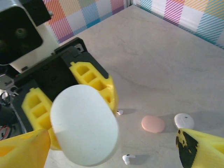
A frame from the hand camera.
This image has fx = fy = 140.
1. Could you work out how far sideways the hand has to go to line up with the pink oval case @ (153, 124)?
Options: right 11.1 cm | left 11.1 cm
right 11.1 cm
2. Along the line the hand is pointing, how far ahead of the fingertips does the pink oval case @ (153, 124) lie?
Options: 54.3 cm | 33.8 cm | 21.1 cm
21.1 cm
